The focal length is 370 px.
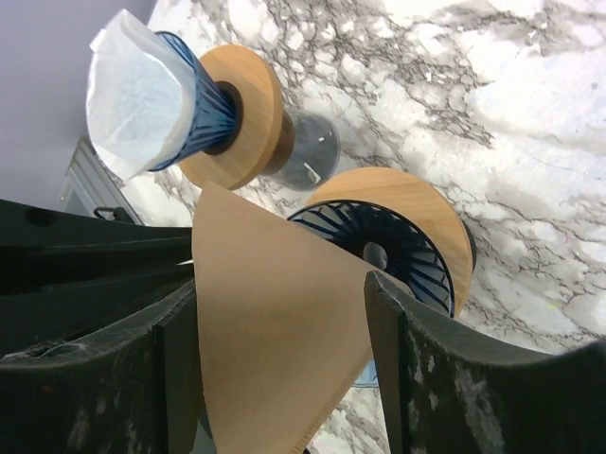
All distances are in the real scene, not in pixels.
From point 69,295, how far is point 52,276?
2.6cm

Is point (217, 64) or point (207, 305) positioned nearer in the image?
point (207, 305)

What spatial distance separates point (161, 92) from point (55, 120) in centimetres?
57.1

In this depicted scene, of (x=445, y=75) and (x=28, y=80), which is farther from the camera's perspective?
(x=28, y=80)

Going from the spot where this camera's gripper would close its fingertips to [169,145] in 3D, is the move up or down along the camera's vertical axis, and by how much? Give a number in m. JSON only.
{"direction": "up", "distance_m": 0.072}

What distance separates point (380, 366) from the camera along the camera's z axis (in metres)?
0.121

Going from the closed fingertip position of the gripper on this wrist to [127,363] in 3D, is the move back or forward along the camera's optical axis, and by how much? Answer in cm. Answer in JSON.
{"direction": "back", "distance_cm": 7.5}

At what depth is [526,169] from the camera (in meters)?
0.308

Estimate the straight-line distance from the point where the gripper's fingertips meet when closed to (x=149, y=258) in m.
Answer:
0.065

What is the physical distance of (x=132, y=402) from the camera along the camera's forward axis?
0.076 m

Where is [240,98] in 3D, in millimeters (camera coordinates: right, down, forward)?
(-51, -103, 291)

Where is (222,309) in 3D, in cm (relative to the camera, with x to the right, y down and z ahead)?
(-2.9, 2.7, 12.6)

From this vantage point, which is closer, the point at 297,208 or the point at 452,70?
the point at 452,70

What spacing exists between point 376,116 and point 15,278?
0.333 m

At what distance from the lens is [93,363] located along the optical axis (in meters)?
0.063

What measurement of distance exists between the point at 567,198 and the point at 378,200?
0.576 ft

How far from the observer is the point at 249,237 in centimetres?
14.8

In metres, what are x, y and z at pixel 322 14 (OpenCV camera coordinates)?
(0.019, -0.243, 0.416)

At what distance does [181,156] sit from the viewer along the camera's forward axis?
254mm

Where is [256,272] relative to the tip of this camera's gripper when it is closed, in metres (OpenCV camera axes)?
(-0.013, -0.003, -0.009)

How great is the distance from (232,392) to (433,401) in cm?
7.2

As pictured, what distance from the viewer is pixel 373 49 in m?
0.383

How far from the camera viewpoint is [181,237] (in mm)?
159

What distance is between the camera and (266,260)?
0.478 feet

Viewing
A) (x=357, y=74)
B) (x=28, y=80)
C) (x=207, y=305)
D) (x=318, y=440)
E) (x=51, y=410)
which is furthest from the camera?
(x=28, y=80)

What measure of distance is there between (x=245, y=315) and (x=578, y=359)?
0.106 metres

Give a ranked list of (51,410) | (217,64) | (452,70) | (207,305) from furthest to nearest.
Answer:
1. (452,70)
2. (217,64)
3. (207,305)
4. (51,410)
